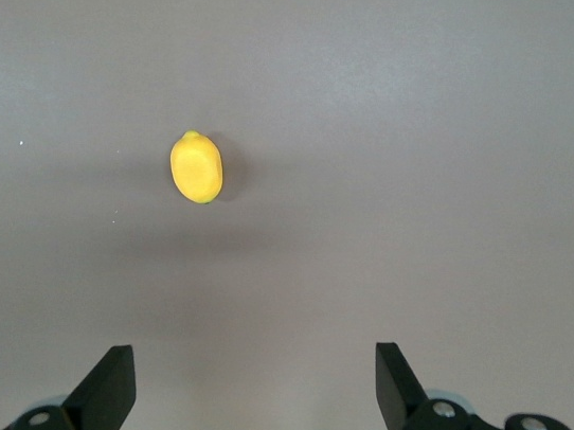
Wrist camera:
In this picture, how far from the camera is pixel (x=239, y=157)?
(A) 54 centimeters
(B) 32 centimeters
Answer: (A)
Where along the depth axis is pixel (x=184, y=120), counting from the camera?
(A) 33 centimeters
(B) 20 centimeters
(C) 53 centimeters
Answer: (C)
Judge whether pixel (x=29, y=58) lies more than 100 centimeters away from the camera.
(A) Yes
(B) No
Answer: (B)
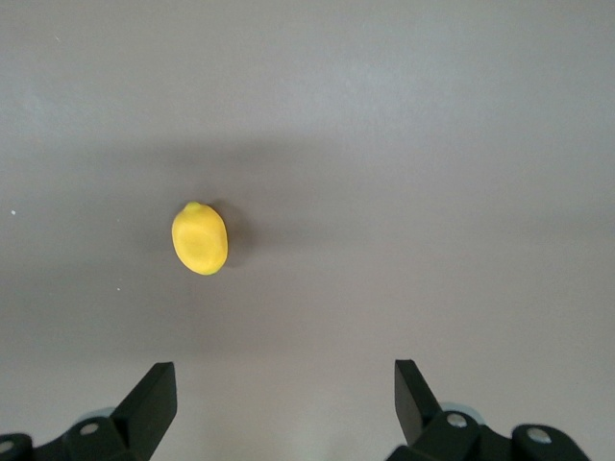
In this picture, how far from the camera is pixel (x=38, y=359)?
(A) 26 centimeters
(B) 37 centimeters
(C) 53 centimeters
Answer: (C)
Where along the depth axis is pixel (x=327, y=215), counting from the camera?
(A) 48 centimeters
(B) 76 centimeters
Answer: (A)
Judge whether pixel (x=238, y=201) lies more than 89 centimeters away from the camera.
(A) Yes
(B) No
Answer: (B)
